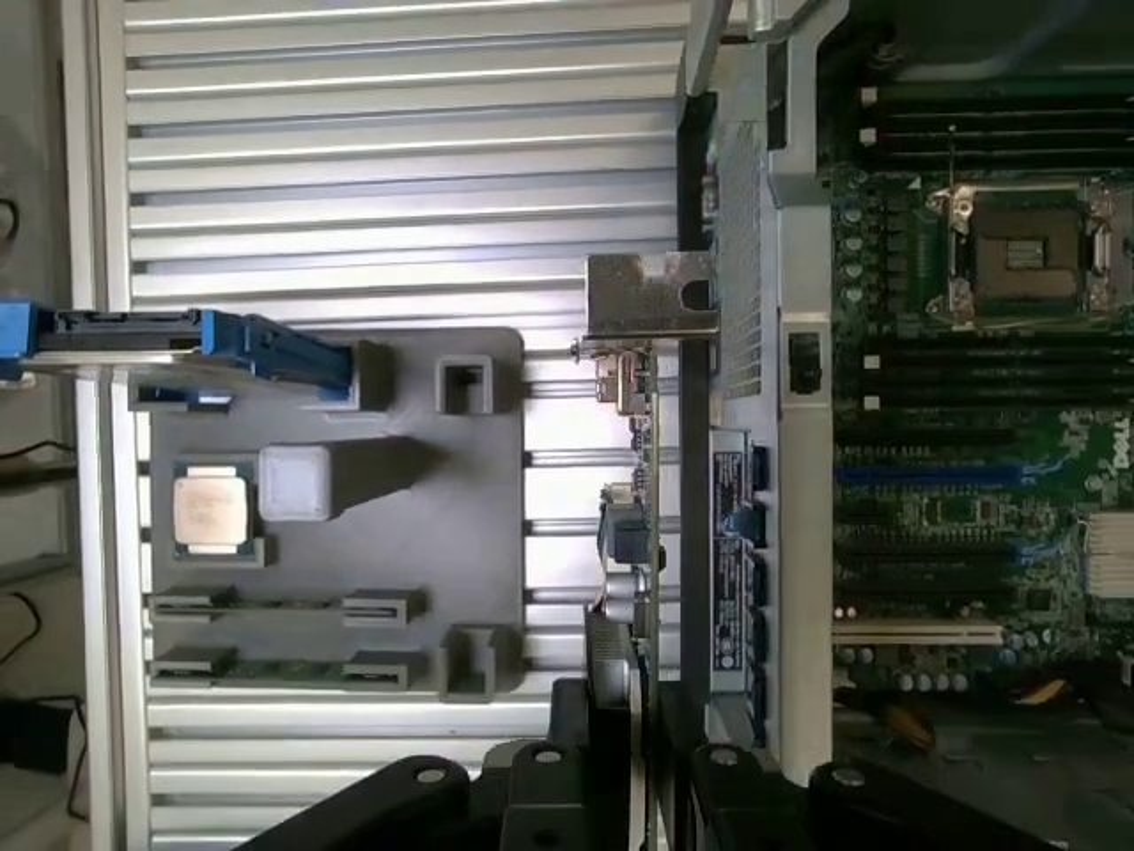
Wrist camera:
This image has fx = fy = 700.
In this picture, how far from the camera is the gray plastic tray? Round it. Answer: ~15 in.
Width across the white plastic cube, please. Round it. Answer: ~1 in.
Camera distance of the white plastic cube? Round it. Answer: ~10 in.
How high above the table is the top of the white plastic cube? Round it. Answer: ~6 in.
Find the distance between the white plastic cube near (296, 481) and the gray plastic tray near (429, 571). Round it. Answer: ~6 in.
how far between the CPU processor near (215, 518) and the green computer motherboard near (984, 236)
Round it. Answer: ~17 in.
